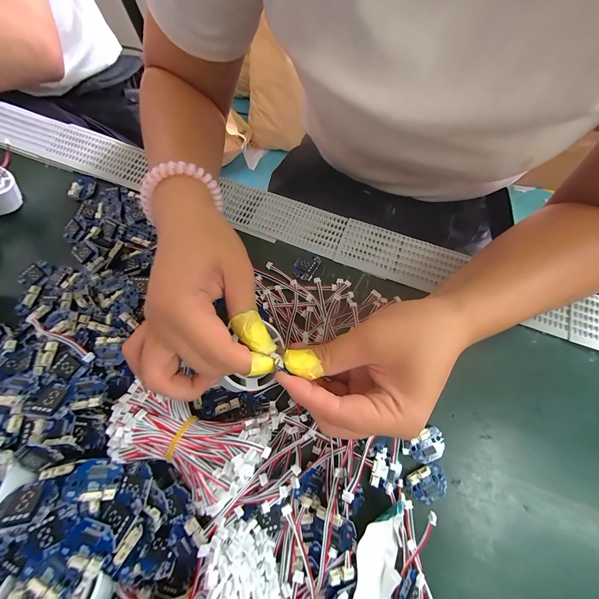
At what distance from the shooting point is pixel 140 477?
6.66 inches

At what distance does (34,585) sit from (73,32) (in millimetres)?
698

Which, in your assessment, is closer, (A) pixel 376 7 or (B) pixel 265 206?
(A) pixel 376 7

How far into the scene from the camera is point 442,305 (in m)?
0.162

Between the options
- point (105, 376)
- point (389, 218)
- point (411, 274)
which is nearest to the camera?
point (105, 376)

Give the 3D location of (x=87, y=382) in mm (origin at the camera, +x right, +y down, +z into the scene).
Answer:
(-154, 60, 185)

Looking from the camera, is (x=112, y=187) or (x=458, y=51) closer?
(x=458, y=51)

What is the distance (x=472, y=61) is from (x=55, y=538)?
14.39 inches

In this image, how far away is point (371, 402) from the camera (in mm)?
140

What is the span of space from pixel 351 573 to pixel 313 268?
22.0 cm

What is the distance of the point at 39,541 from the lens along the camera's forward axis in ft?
0.475

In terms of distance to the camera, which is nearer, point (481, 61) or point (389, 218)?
point (481, 61)

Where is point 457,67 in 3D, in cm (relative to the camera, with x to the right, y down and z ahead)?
(9.4, -13.9, 15.3)

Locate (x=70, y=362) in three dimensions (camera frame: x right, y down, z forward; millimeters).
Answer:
(-170, 47, 190)

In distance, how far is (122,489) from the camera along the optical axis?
165mm

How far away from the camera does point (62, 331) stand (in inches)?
8.05

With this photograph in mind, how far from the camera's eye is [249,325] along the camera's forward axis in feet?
0.517

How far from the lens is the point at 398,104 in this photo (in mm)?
176

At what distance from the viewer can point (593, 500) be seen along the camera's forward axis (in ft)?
0.637

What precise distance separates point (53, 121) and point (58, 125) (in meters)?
0.013

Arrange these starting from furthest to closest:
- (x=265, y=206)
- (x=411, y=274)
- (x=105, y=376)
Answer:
(x=265, y=206) → (x=411, y=274) → (x=105, y=376)

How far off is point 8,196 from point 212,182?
241 millimetres

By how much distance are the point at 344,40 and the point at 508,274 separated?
0.191 meters
